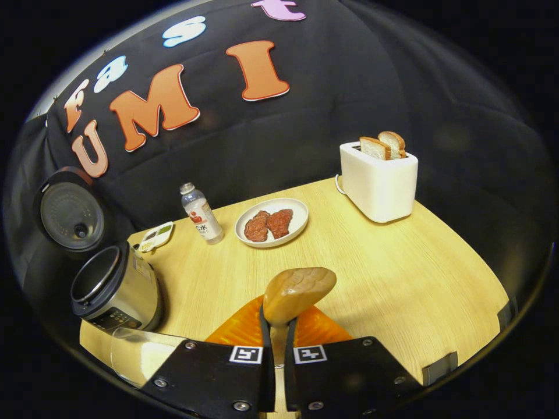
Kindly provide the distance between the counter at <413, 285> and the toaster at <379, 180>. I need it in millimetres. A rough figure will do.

224

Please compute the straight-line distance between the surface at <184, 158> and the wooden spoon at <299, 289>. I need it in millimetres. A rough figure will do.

684

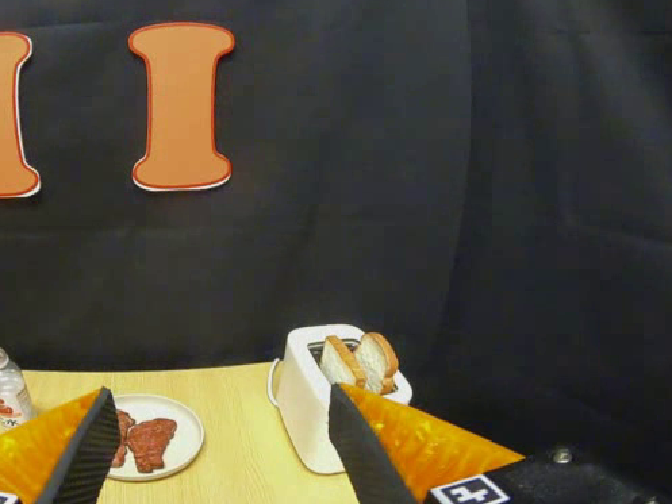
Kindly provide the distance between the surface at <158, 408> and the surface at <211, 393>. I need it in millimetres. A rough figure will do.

102

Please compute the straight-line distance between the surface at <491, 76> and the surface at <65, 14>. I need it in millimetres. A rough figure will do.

797

